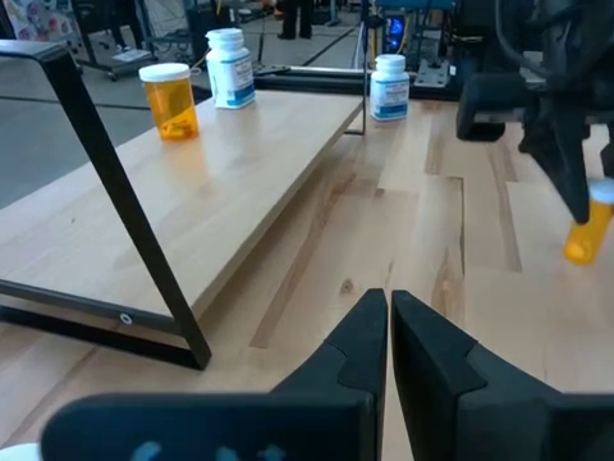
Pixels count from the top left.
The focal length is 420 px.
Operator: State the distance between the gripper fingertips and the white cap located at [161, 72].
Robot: Roughly 17.5 inches
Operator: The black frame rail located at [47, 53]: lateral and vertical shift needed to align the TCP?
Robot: 4.4 inches to the left / 2.6 inches up
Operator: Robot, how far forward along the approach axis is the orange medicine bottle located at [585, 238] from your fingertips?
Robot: Roughly 9.1 inches
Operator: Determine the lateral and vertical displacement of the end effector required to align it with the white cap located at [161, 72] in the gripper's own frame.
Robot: 8.6 inches to the left / 2.6 inches up
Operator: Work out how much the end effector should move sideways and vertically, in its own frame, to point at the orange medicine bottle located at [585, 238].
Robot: 7.4 inches to the right / 2.7 inches down
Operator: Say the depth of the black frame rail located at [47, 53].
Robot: Roughly 5.4 inches
